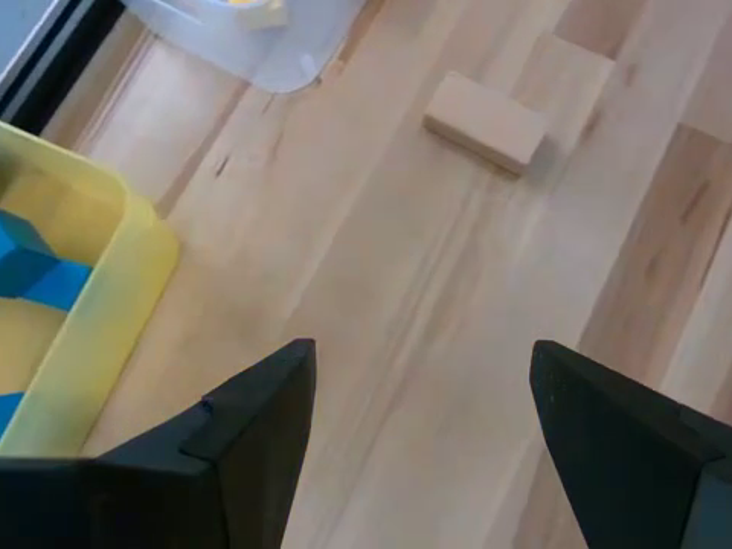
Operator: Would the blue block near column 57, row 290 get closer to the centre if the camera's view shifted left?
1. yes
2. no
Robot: 1
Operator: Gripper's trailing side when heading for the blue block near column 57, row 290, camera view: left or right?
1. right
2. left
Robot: 1
